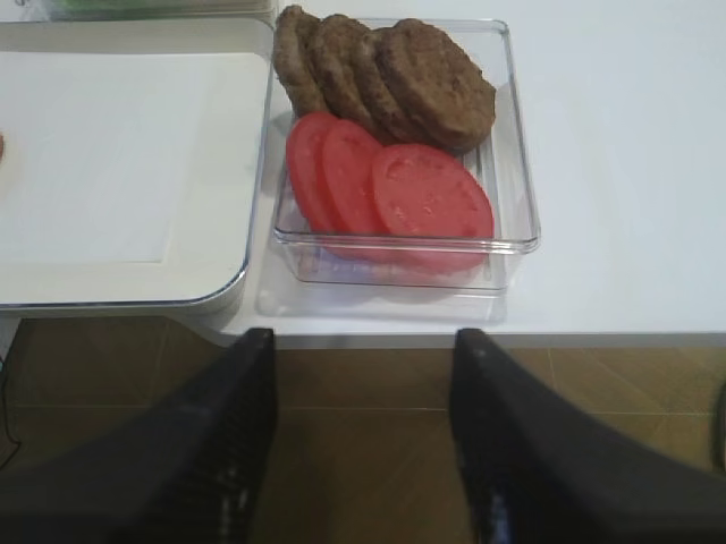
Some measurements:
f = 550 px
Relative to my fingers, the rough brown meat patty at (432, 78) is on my right.
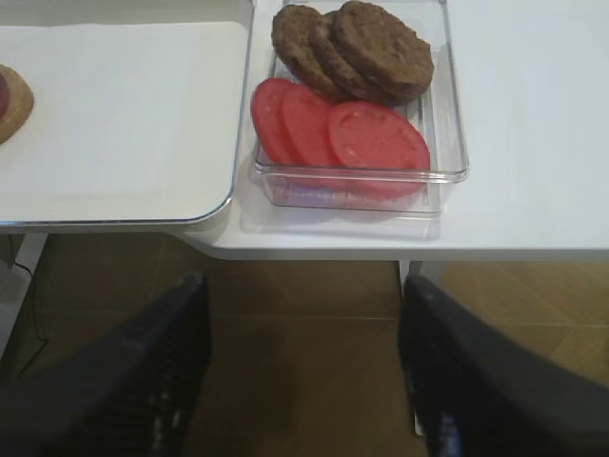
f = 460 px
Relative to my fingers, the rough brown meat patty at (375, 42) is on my right.
